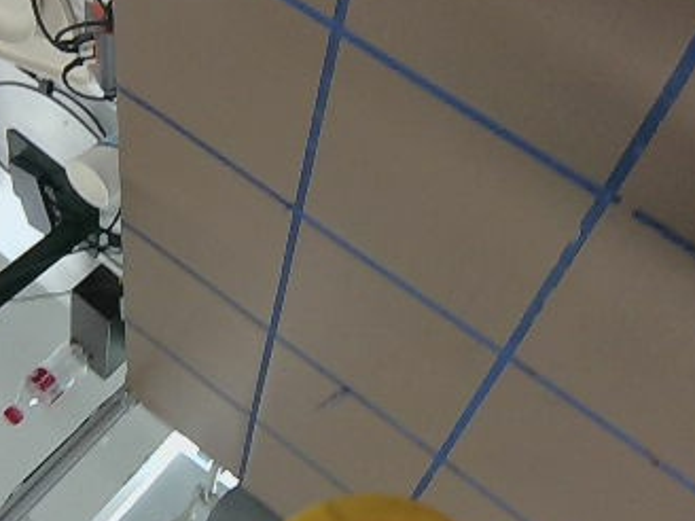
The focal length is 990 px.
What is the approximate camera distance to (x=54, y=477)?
1493 millimetres

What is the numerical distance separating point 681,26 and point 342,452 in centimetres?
79.2

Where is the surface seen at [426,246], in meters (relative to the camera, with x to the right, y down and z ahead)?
(0.070, -0.012, 0.877)

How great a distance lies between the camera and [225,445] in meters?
1.49

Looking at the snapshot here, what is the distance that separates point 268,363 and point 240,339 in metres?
0.04

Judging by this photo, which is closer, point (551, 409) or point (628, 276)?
point (628, 276)

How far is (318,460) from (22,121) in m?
0.63

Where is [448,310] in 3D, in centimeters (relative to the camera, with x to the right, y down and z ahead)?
(9.3, 4.6, 92.3)

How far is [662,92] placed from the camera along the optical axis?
24.91 inches

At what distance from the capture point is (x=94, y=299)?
149.1 cm

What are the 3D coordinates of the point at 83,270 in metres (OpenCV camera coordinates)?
(-0.418, 0.015, 1.541)

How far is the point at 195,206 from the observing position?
107.3cm

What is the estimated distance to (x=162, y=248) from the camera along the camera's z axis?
3.896 ft

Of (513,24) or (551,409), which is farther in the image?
(551,409)

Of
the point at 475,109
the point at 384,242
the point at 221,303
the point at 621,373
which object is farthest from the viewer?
the point at 221,303

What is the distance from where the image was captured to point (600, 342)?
825 millimetres

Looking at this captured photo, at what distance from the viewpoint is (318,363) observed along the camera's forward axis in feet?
3.74

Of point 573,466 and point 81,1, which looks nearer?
point 573,466

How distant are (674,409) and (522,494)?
0.917 feet

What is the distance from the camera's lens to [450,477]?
44.49 inches

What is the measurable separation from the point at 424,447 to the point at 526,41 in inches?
22.90

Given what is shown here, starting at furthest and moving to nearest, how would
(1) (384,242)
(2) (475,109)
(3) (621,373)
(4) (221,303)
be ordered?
(4) (221,303) → (1) (384,242) → (3) (621,373) → (2) (475,109)

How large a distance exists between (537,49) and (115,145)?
0.68 meters
